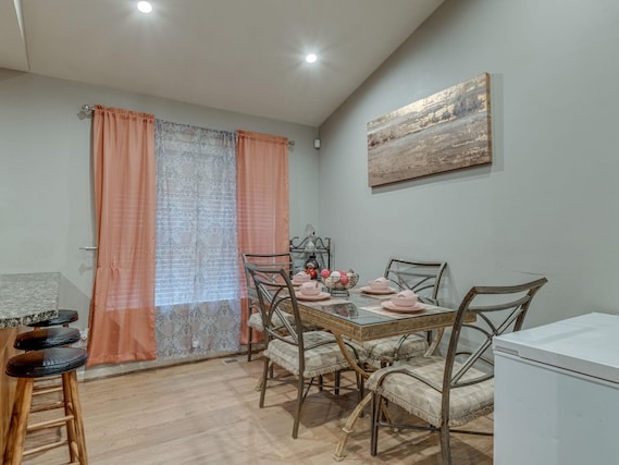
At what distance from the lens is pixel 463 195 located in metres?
2.59

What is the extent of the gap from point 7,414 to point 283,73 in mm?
3032

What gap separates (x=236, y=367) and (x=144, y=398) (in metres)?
0.86

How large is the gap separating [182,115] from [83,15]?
1.15 m

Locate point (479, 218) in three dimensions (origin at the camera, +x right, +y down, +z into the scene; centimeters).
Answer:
(115, -10, 249)

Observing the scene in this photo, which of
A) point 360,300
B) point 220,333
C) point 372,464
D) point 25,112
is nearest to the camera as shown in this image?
point 372,464

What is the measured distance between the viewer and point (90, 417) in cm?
251

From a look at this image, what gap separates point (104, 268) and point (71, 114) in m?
1.31

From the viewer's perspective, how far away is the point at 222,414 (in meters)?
2.54

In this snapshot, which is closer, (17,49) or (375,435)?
(375,435)

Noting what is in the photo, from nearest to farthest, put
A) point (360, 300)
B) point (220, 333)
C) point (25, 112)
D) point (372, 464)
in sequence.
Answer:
point (372, 464) → point (360, 300) → point (25, 112) → point (220, 333)

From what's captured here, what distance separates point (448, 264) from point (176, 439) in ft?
7.06

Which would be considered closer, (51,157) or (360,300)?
(360,300)

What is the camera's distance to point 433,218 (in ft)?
9.31

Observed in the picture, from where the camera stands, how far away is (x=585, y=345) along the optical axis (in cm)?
130

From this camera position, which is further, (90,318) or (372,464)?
(90,318)

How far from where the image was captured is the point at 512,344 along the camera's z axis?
1347 millimetres

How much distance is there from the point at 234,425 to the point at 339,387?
801mm

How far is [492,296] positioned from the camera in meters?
2.42

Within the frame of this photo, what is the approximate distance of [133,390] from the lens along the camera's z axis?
116 inches

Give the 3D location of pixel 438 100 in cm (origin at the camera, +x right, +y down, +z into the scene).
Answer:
(95, -97, 270)

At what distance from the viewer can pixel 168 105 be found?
348 cm

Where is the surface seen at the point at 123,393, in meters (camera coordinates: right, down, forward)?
(-1.45, 1.26, 2.89)
